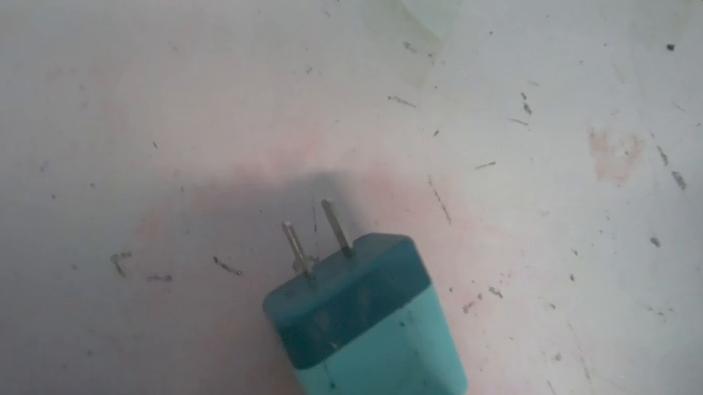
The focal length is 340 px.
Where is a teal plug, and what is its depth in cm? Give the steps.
Position in the image: (356, 315)
Opposite edges: (298, 379), (441, 307)
Apparent size = √((441 - 298)² + (379 - 307)²) = 160 px
Real size ≈ 4.0 cm
Depth = focal length × real size / apparent size = 340 × 4.0 / 160 = 8.5 cm
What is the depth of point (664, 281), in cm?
14.3
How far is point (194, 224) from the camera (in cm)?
10.9
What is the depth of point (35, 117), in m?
0.10
